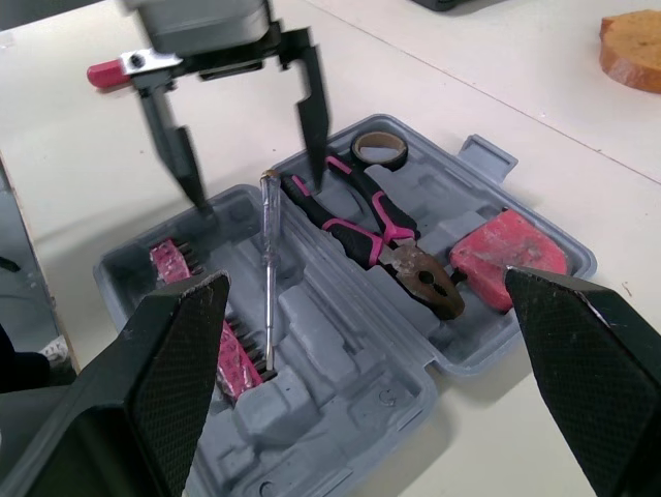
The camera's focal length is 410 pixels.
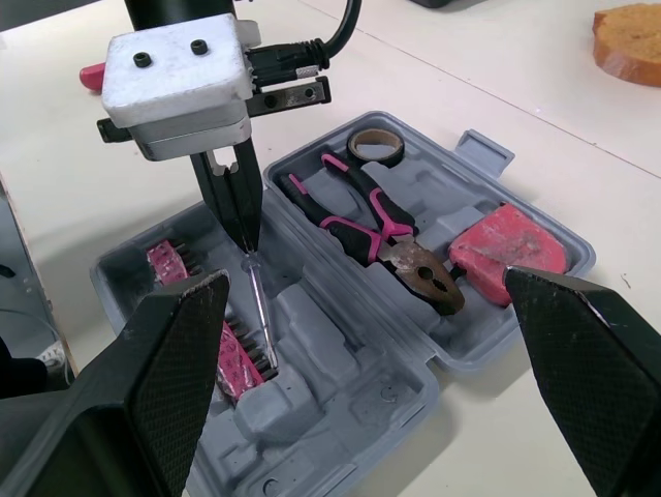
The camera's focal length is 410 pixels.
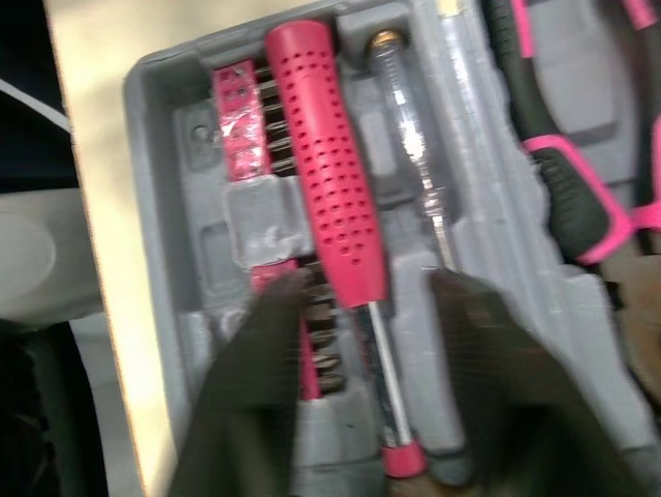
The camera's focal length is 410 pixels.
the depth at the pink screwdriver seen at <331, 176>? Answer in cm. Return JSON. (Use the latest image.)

{"answer_cm": 13.7}

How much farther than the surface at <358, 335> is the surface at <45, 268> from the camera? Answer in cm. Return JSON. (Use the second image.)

{"answer_cm": 6.8}

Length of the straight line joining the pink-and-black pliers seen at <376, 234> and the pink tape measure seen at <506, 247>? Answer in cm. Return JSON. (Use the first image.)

{"answer_cm": 7.9}

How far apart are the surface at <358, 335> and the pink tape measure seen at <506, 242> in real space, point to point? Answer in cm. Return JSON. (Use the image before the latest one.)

{"answer_cm": 10.4}

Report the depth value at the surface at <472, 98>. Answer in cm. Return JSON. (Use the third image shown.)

{"answer_cm": 13.5}

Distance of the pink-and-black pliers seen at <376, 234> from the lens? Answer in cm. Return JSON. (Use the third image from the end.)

{"answer_cm": 26.3}

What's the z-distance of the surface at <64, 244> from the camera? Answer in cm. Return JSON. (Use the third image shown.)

{"answer_cm": 27.0}

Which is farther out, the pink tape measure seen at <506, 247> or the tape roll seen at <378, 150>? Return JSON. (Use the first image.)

{"answer": "tape roll"}

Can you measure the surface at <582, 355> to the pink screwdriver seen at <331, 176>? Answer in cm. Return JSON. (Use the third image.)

{"answer_cm": 9.6}

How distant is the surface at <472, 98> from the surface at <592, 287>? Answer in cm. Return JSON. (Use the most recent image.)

{"answer_cm": 7.2}

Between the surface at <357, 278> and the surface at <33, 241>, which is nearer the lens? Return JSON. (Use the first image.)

{"answer": "surface at <357, 278>"}

